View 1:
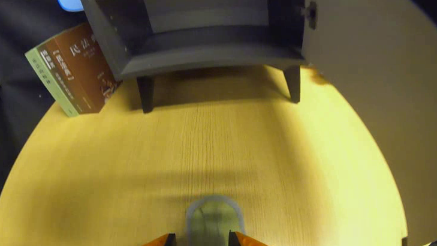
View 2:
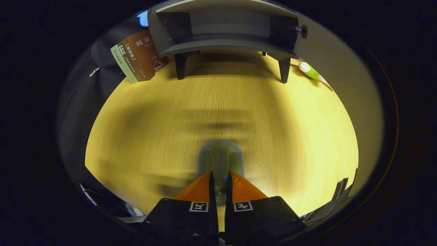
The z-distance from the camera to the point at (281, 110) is 24.0 centimeters.
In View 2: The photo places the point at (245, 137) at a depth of 21.7 centimeters.
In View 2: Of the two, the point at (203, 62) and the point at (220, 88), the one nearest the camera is the point at (220, 88).
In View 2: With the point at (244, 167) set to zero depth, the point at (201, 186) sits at -8.8 centimeters.
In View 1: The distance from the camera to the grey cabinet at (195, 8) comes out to 50.7 centimeters.
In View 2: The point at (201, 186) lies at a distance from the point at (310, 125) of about 28.8 centimeters.
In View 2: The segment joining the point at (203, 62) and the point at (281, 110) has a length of 33.6 centimeters.
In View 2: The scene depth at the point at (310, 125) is 22.0 centimeters.
